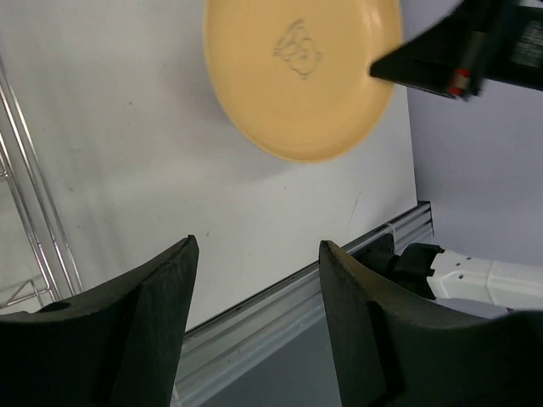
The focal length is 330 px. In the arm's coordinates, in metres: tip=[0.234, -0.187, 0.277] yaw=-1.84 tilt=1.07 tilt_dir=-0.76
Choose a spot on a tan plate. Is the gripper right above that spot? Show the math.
Tan plate: at (289, 61)
Going straight down, the gripper lands at: (103, 220)
Gap right in the picture: about 0.115 m
Gap up in the picture: about 0.150 m
Picture right, in the arm's axes = (cos(yaw), sin(yaw)) = (cos(-1.84), sin(-1.84)) = (-0.266, -0.964)
Picture up, in the arm's axes = (-sin(yaw), cos(yaw)) = (0.964, -0.266)
Move = gap right * picture right + gap up * picture up = 0.115 * (-0.266, -0.964) + 0.150 * (0.964, -0.266) = (0.114, -0.151) m
New position = tip + move = (0.234, -0.187) + (0.114, -0.151) = (0.348, -0.338) m
Distance to move = sqrt(0.114^2 + (-0.151)^2) = 0.189 m
Lined up (within 0.02 m)? 0.189 >= 0.02, so no
